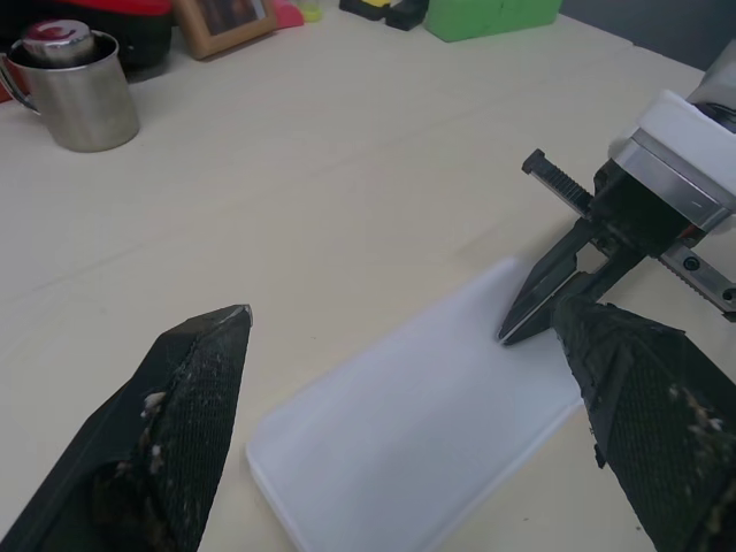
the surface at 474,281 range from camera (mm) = 291
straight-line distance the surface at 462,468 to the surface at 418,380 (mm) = 49
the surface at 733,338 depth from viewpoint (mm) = 266
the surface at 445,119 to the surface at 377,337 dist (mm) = 271
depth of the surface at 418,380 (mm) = 243
